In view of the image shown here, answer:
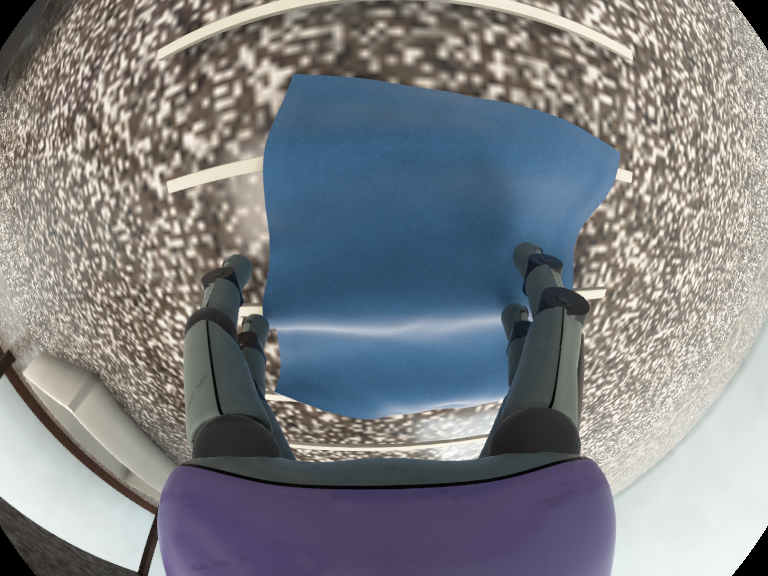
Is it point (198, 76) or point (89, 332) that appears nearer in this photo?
point (198, 76)

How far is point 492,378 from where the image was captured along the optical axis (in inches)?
7.84

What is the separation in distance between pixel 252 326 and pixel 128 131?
186 millimetres

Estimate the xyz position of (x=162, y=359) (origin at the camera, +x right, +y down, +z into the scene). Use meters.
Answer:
(-0.245, 0.079, 0.224)

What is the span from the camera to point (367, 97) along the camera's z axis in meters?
0.116

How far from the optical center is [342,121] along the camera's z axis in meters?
0.114

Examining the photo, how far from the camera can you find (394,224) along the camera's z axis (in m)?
0.150

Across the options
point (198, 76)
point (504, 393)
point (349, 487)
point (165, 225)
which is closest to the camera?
point (349, 487)

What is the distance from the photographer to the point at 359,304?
0.518 ft

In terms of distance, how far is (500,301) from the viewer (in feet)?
0.517

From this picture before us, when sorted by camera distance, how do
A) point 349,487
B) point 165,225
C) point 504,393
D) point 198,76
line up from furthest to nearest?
point 504,393 > point 165,225 > point 198,76 > point 349,487

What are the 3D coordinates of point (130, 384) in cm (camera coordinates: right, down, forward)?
(-37.1, 14.1, 25.7)

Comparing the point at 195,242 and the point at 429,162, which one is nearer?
the point at 429,162

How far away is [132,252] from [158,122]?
114 millimetres

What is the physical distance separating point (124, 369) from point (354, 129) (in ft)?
1.349

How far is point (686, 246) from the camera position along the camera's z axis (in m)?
0.162

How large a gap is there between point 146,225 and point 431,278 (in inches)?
8.64

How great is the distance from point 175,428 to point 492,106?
1.772 feet

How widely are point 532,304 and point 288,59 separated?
0.573 ft

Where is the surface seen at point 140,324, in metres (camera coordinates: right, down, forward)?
(-0.253, 0.038, 0.201)

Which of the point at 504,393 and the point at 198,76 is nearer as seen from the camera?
the point at 198,76

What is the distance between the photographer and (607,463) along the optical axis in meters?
0.469

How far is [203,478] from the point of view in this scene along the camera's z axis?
27mm
